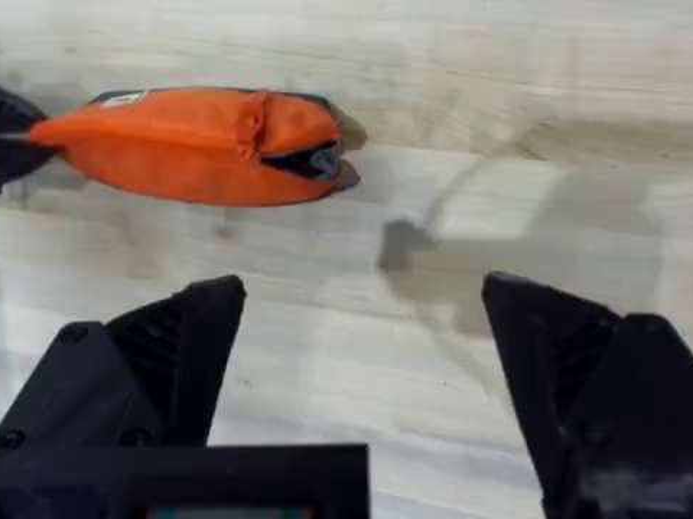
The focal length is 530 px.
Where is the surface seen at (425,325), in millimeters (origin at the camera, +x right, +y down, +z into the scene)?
(61, 51, 410)

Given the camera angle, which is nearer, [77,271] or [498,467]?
[498,467]

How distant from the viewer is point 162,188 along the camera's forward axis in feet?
1.263

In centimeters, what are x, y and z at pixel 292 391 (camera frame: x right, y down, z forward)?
(-4.5, 11.1, 44.6)

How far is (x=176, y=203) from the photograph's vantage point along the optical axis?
17.80 inches

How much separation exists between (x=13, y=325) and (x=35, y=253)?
0.251 feet

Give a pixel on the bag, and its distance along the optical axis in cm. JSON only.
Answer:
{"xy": [182, 143], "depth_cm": 34.2}

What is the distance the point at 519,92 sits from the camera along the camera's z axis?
371mm

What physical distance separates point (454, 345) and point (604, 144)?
18.0cm

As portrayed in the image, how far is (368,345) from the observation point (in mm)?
424

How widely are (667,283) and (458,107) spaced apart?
0.630 ft

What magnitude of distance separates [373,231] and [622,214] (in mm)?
179

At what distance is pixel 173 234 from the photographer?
1.498 ft

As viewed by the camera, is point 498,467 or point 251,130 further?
point 498,467

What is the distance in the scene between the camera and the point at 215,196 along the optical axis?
37.6 centimetres

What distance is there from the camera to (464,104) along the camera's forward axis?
0.381 metres

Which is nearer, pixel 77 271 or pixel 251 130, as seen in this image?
pixel 251 130

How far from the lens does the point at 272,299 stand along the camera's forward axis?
441mm
